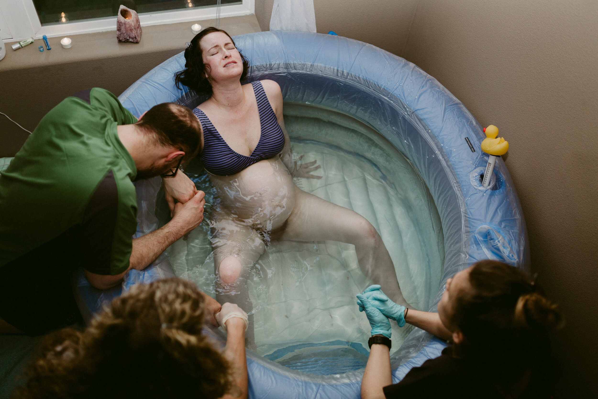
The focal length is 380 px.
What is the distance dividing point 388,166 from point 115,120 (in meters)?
1.52

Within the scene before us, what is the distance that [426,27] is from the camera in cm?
258

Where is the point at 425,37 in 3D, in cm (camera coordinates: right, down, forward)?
(86, -110, 260)

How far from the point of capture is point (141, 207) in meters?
1.69

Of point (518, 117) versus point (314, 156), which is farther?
point (314, 156)

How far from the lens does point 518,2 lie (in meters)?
1.80

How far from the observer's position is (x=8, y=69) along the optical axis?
7.29ft

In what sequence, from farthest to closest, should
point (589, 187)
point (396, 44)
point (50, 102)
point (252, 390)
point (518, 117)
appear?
point (396, 44) → point (50, 102) → point (518, 117) → point (589, 187) → point (252, 390)

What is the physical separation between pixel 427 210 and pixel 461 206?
0.40m

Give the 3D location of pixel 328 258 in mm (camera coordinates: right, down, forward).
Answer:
(157, 314, 2025)

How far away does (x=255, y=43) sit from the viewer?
7.07ft

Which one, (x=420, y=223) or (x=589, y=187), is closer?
(x=589, y=187)

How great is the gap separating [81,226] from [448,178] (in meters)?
1.50

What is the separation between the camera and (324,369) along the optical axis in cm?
161

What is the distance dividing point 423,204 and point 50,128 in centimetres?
176

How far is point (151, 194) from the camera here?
1778 millimetres

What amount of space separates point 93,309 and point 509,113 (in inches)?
79.7

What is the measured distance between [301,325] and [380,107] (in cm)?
124

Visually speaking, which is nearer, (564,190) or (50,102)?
(564,190)

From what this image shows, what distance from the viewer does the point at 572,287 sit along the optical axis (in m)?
1.62

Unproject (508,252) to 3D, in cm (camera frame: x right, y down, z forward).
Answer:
(83, 21, 152)

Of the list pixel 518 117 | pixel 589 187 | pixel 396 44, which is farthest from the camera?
pixel 396 44

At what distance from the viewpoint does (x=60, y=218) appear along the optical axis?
4.01ft
